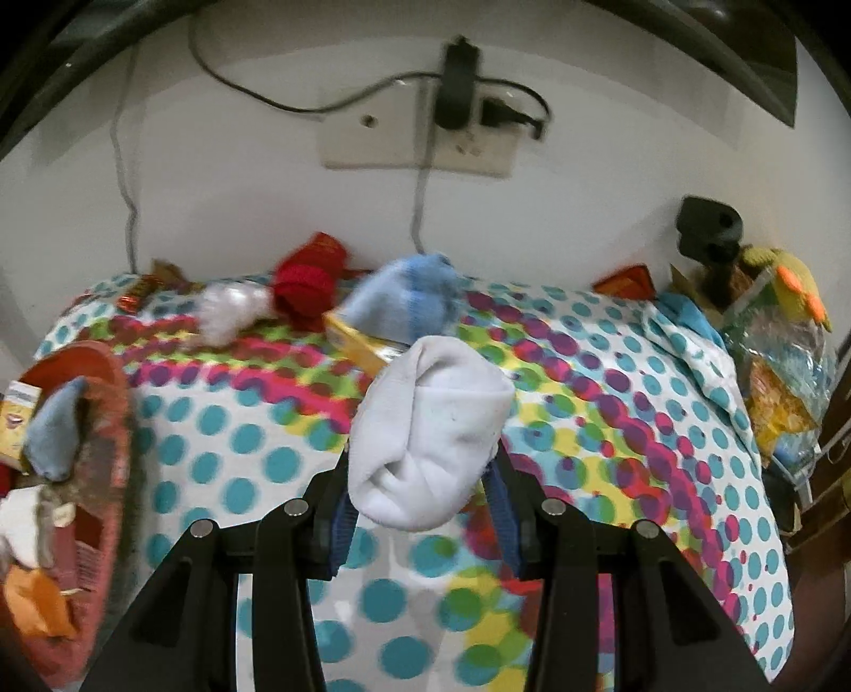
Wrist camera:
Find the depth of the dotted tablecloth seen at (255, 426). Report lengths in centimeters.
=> about 19.8 cm
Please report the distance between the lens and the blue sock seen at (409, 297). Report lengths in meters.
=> about 0.187 m
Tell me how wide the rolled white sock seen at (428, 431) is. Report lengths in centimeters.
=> about 4.1 cm
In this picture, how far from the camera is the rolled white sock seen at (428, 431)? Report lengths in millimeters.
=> about 88 mm
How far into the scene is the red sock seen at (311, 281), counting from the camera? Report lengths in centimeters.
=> about 24.1 cm
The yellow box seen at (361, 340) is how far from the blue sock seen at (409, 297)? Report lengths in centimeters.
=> about 5.2 cm
